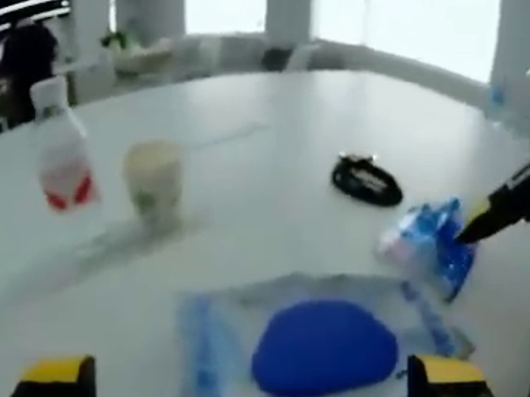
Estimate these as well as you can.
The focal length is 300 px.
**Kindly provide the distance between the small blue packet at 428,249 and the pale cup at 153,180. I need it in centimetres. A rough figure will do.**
Approximately 27 cm.

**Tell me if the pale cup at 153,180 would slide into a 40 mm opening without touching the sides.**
Nope.

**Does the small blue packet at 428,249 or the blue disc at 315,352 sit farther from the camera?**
The small blue packet is further away.

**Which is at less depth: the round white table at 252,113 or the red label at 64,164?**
The red label, I think.

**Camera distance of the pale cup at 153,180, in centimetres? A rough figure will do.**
The camera is 27 cm from the pale cup at 153,180.

